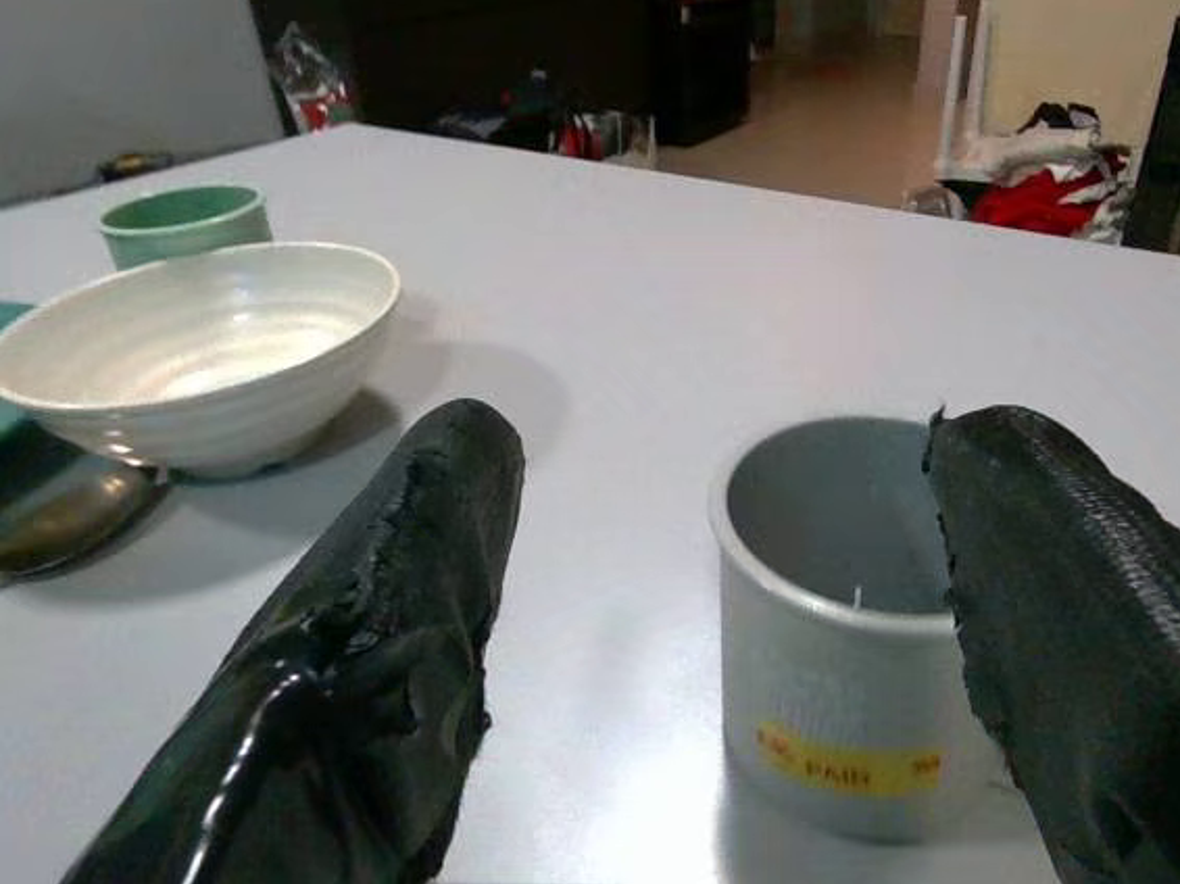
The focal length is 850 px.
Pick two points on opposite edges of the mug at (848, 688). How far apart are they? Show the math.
True size ~ 10.6 cm
Endpoints: (792, 425), (880, 839)
Size in pixels = sqrt((880 - 792)**2 + (839 - 425)**2) = 423 px
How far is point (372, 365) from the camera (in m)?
0.351
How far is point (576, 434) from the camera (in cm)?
37.8
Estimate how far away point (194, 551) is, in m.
0.318
